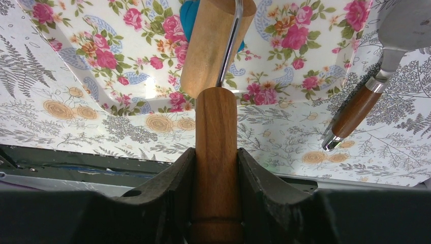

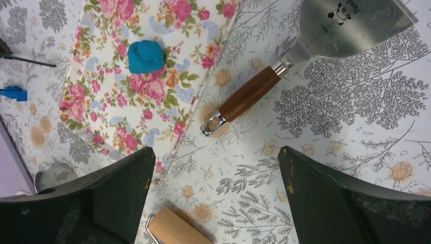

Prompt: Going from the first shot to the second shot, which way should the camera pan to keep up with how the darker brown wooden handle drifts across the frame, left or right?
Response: left

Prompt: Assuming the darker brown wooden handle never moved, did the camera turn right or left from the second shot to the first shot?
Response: left

